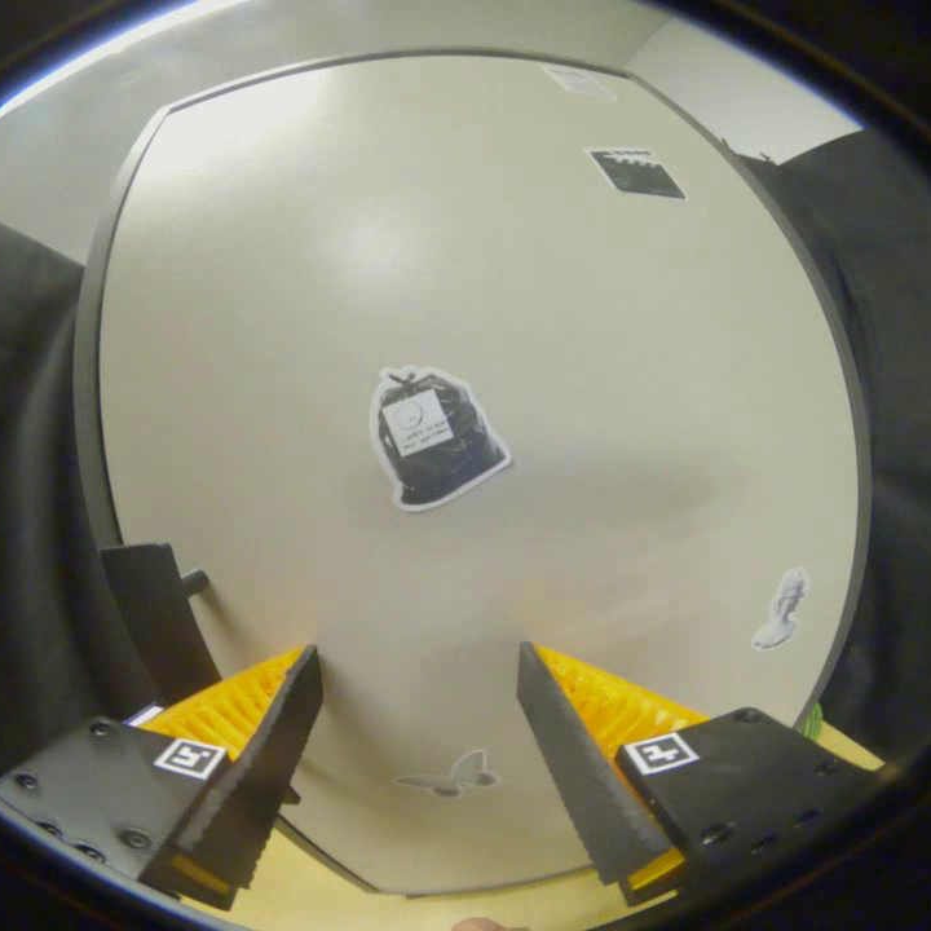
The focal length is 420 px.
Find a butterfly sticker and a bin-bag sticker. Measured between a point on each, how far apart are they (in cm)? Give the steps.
Butterfly sticker: pixel (453, 785), depth ≈ 13.8 cm
Bin-bag sticker: pixel (436, 436), depth ≈ 12.9 cm
Difference across the image ≈ 16.7 cm
Depth difference = 13.8 − 12.9 = 0.9 cm
Straight-line distance = √(difference across the image² + depth difference²) = √(16.7² + 0.9²) = 16.7 cm
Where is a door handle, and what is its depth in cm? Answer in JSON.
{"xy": [158, 618], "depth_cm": 9.8}
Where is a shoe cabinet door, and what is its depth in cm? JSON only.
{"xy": [485, 323], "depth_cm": 12.7}
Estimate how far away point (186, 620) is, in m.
0.102
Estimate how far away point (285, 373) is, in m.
0.131
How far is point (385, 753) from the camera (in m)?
0.138
